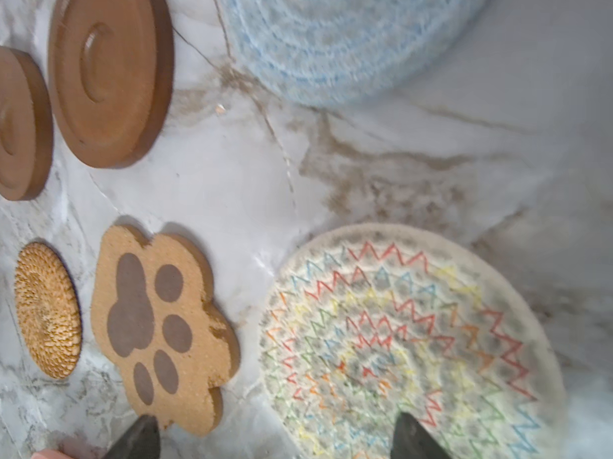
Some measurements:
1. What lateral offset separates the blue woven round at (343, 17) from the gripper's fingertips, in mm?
23 mm right
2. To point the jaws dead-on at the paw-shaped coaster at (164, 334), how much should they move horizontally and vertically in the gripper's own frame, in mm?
64 mm left and 41 mm down
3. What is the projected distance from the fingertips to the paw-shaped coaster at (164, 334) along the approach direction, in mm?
85 mm
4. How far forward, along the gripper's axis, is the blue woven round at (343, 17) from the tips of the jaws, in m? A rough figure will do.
0.07 m
